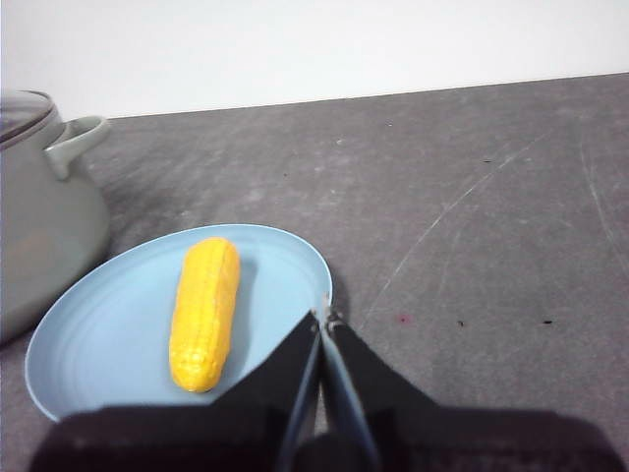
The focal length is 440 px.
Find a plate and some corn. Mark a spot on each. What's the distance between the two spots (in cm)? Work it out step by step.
Plate: at (96, 353), depth ≈ 29.6 cm
Corn: at (210, 272), depth ≈ 30.2 cm
Gap in the image plane ≈ 9.1 cm
Depth gap = 30.2 − 29.6 = 0.6 cm
Total distance = √(gap in the image plane² + depth gap²) = √(9.1² + 0.6²) = 9.1 cm
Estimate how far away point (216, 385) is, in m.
0.26
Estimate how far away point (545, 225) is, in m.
0.37
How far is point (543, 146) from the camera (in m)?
0.49
